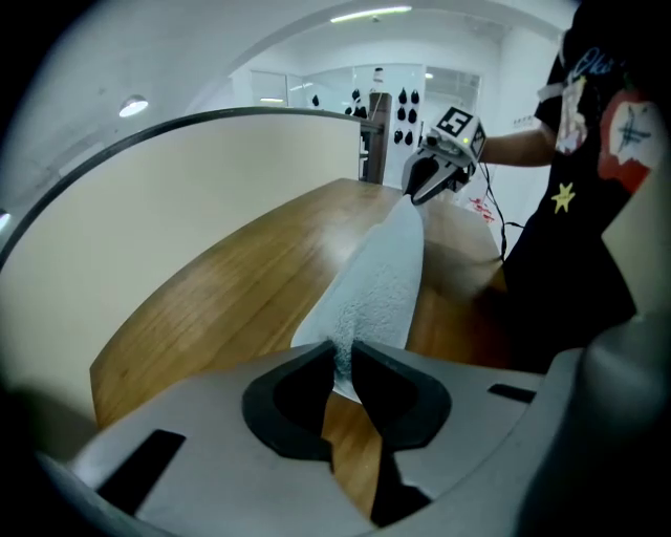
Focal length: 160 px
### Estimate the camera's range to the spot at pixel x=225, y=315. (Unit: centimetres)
About 19.0cm.

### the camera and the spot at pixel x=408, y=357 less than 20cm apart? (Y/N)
Y

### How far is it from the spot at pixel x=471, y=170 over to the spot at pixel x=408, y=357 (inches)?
Roughly 13.0in.

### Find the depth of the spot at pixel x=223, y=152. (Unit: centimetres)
24.3cm.

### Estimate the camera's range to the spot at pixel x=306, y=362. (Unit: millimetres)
Close to 73mm.

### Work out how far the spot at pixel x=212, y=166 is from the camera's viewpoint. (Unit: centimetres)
It's roughly 23.6cm from the lens.

